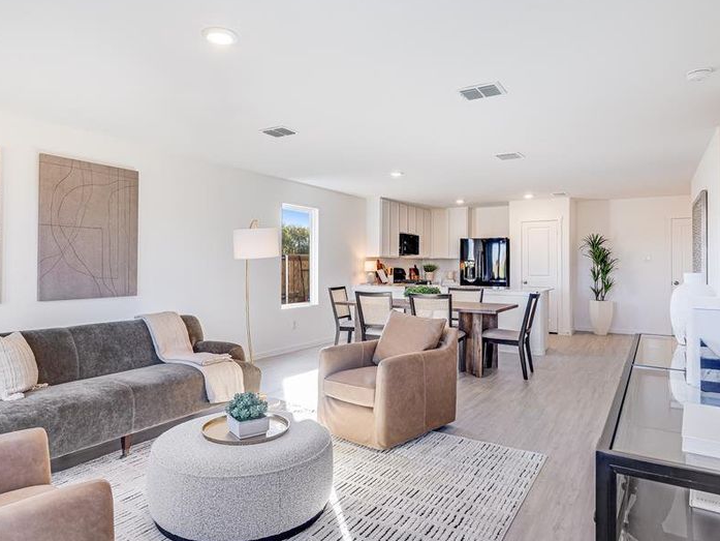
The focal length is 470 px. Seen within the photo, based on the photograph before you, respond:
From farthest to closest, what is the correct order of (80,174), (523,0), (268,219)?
(268,219)
(80,174)
(523,0)

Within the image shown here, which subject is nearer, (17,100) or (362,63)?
(362,63)

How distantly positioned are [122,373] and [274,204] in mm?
3327

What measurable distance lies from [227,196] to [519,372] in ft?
13.0

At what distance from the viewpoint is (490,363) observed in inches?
225

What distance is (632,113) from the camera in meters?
3.70

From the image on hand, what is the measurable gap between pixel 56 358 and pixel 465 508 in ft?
9.48

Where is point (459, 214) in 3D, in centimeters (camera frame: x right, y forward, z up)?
(206, 989, 117)

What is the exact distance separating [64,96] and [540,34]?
3092mm

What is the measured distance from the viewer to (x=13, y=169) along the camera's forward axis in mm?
3587

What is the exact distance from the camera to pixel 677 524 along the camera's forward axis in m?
1.25

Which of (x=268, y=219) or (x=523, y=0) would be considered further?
(x=268, y=219)

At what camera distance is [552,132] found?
13.9ft

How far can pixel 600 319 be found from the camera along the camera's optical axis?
8.41m

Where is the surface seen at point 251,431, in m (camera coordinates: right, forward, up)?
(-0.54, 2.35, -0.80)

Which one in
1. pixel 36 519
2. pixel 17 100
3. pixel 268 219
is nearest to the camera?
pixel 36 519

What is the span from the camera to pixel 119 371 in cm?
362

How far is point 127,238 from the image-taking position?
436 cm

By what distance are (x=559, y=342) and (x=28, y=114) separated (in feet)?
24.3

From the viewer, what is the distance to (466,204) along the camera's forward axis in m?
9.51

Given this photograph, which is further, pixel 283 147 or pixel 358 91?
pixel 283 147

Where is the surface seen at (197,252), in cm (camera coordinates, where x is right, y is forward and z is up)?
(-180, 514, 20)

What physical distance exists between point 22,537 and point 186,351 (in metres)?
2.75
